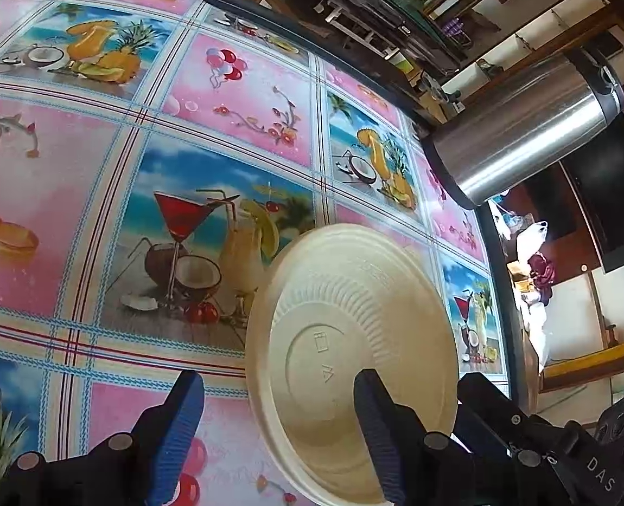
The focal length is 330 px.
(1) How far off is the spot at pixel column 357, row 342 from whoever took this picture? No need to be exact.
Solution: 8 inches
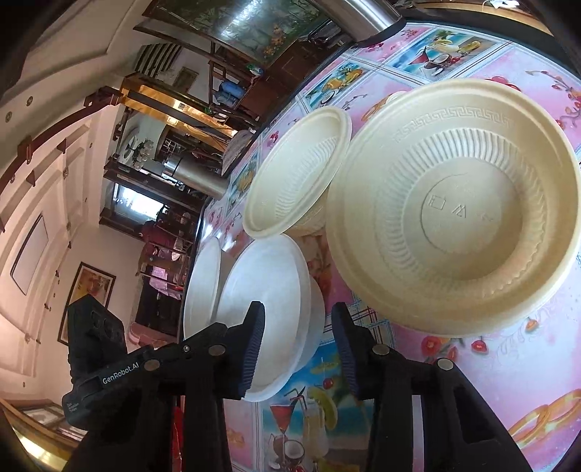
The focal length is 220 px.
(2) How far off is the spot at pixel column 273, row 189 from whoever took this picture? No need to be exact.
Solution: 10 inches
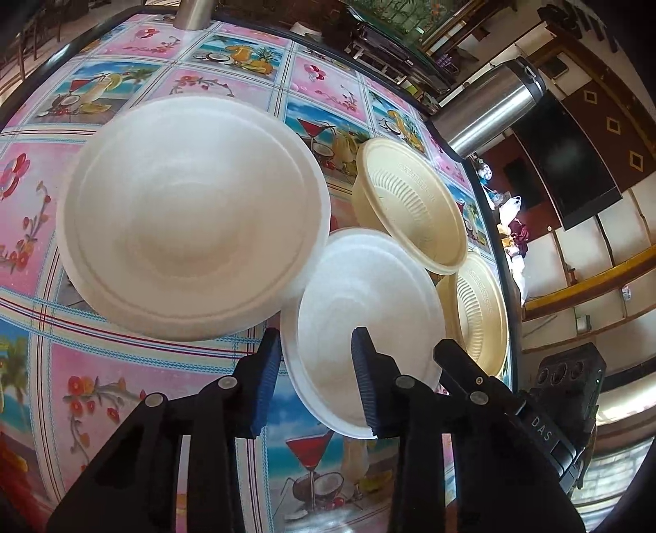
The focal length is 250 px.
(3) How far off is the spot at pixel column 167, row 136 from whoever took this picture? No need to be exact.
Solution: 5 inches
